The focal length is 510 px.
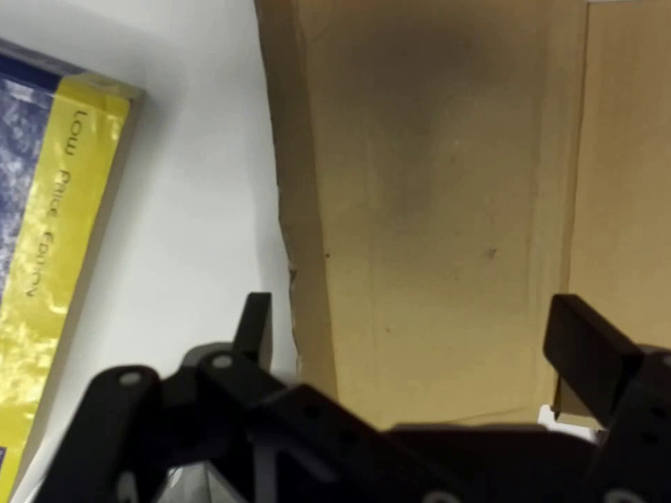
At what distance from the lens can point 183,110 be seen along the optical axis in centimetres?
22.8

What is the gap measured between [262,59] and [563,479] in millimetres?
201

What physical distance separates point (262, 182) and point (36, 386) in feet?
0.429

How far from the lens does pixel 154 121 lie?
22.6 cm

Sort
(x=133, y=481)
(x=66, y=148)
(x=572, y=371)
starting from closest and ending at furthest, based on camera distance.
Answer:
(x=133, y=481) → (x=572, y=371) → (x=66, y=148)

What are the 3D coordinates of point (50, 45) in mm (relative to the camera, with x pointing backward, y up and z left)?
(-207, 86, 118)

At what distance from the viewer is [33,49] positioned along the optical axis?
8.12 inches

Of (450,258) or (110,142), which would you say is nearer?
(110,142)

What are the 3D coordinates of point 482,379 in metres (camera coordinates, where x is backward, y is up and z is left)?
(-0.288, -0.071, -0.081)

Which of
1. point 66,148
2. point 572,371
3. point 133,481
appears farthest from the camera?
point 66,148

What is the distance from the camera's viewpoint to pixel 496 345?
284 millimetres

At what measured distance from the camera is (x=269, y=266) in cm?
25.9

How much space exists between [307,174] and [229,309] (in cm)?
8.0

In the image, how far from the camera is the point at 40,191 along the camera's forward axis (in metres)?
0.185

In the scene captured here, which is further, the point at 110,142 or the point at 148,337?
the point at 148,337

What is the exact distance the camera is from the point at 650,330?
11.66 inches

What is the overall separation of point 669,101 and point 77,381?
31.9 cm

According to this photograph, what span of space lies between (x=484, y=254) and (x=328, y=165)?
0.304ft

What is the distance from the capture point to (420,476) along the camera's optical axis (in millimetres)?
74

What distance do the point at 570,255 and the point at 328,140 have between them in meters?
0.145

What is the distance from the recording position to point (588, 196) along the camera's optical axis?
270 mm

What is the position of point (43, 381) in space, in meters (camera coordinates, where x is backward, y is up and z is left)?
(-0.204, -0.053, 0.119)

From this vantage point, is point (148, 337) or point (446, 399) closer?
point (148, 337)
